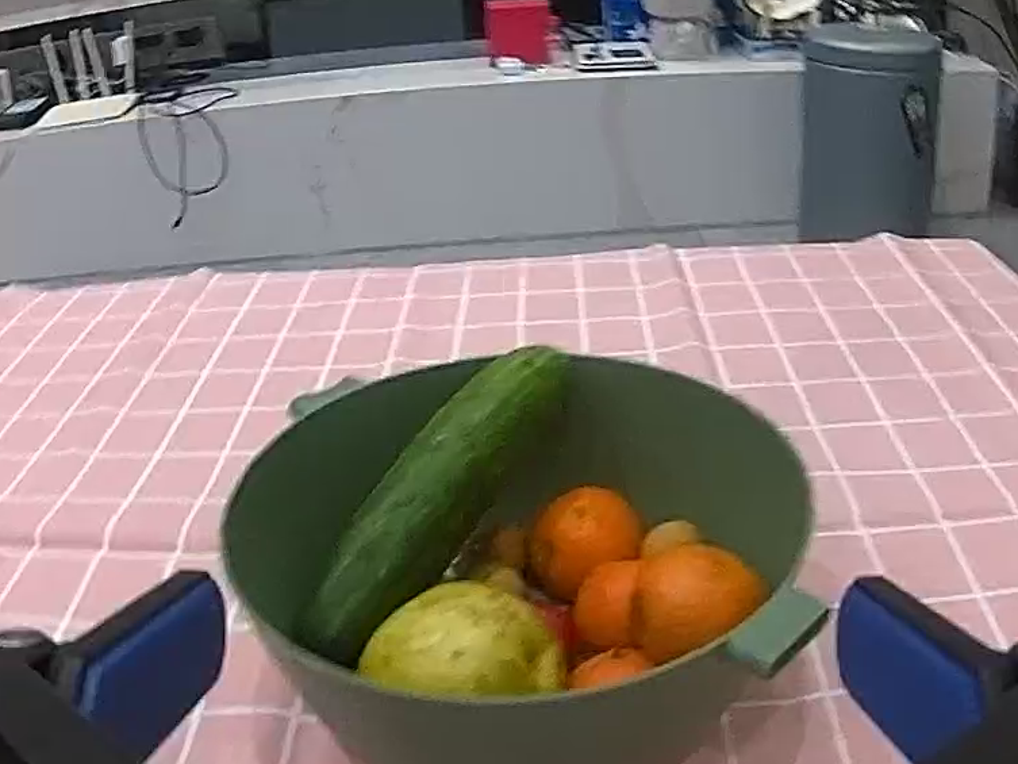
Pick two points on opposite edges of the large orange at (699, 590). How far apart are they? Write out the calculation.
Actual size ≈ 4.0 cm
Endpoints: (633, 620), (749, 568)
Apparent size = √((749 − 633)² + (620 − 568)²) = 127 px
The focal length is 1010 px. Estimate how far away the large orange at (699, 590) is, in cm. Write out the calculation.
Depth = focal length × actual size ÷ apparent size = 1010 × 4.0 ÷ 127 = 31.8 cm
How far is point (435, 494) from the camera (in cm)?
34.9
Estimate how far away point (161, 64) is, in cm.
194.4
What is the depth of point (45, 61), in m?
1.921
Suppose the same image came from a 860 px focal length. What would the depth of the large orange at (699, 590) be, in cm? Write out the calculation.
Depth = focal length × actual size ÷ apparent size = 860 × 4.0 ÷ 127 = 27.1 cm
